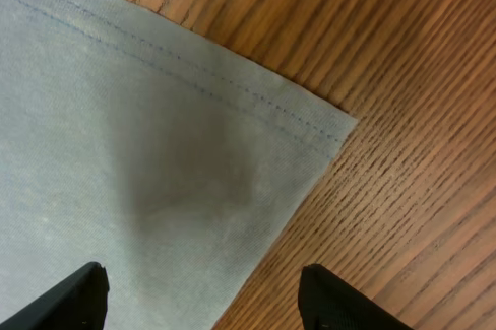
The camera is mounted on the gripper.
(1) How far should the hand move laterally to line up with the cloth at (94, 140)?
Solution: left by 0.039 metres
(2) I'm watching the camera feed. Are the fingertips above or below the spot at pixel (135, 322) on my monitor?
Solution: above
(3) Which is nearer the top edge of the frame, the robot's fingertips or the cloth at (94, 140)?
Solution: the cloth at (94, 140)
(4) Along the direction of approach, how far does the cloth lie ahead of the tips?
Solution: around 0.040 metres
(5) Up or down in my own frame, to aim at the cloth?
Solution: up
